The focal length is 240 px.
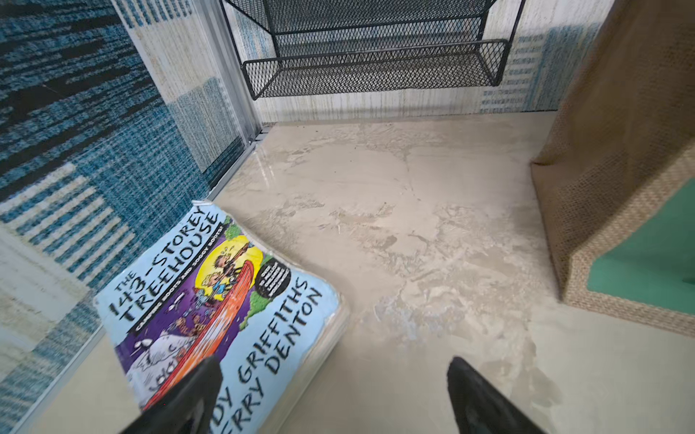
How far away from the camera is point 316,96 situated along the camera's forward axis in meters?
0.452

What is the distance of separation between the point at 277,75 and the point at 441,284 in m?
0.398

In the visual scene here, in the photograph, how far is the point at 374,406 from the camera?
0.148 m

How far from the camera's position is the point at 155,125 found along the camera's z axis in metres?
0.321

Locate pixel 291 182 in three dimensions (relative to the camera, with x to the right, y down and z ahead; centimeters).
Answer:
(-5.7, -3.5, 31.3)

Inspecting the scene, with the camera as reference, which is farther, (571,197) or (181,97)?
(181,97)

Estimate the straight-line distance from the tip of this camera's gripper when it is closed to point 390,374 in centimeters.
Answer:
8.7

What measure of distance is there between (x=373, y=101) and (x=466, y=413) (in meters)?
0.437

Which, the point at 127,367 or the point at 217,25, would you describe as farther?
the point at 217,25

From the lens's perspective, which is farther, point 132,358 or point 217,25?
point 217,25

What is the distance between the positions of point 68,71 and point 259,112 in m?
0.279

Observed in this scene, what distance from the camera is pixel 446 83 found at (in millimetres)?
351

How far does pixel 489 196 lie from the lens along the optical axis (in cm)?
24.6

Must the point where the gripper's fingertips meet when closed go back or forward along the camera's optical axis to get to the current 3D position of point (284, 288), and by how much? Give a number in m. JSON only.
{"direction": "forward", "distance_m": 0.080}

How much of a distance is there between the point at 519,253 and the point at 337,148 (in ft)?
0.791

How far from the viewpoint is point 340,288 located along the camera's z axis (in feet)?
0.660

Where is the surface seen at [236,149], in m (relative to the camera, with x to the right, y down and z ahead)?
(-0.195, -0.114, 0.480)

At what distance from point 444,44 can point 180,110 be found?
40.3 cm

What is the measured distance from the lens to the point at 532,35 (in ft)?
1.176

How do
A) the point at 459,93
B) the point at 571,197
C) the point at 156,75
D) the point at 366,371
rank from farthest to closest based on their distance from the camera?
the point at 459,93 → the point at 156,75 → the point at 571,197 → the point at 366,371

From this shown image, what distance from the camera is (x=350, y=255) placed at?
0.221 meters

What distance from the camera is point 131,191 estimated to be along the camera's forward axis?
296 mm

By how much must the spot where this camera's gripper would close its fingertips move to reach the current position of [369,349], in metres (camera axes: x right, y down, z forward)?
(0.023, 0.040, 0.073)

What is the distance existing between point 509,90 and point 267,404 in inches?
20.26

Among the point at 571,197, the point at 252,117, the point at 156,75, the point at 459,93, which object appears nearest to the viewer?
the point at 571,197

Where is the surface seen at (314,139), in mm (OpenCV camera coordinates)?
(-34, -104, 380)

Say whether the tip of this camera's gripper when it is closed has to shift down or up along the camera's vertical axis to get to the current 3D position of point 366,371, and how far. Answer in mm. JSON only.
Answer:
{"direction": "down", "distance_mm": 49}
